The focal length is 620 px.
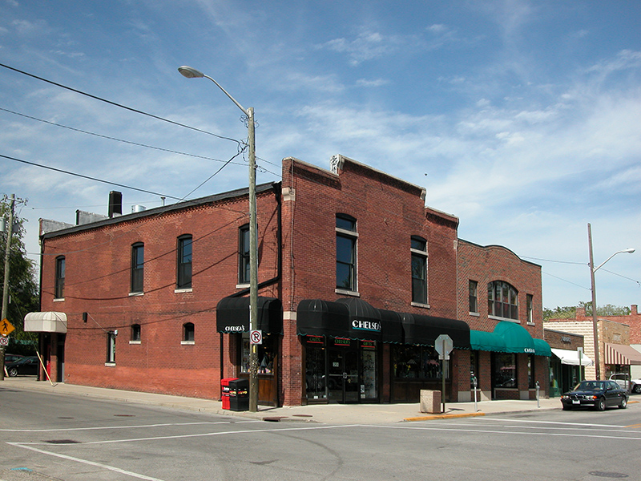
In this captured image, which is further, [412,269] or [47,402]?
[412,269]

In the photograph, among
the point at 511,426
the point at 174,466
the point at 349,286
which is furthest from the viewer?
the point at 349,286

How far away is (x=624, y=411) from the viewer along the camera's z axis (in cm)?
2831

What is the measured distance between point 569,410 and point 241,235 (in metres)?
17.3

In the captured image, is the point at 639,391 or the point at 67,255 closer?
the point at 67,255

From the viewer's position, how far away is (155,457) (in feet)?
35.2

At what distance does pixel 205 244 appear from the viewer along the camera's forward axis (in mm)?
26250

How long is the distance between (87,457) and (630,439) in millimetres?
12693

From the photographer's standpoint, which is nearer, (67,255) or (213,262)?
(213,262)

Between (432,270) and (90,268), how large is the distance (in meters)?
17.5

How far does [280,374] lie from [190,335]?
5.86m

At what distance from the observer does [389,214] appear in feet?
91.8

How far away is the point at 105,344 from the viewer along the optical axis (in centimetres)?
3055

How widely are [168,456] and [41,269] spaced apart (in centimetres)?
2819

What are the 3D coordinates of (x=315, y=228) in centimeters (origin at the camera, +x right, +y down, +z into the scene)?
(-20, -45, 2386)

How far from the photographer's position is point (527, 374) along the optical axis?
37.0 m

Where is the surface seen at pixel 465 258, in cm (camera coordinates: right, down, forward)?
(781, 97, 3325)

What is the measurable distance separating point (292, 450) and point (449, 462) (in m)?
3.00

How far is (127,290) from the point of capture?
97.7ft

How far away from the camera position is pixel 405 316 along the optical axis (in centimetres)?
2689

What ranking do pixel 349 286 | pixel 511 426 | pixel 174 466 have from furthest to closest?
pixel 349 286, pixel 511 426, pixel 174 466

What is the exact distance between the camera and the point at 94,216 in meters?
37.7

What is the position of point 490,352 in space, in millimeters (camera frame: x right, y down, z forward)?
(9489, 6230, 34500)
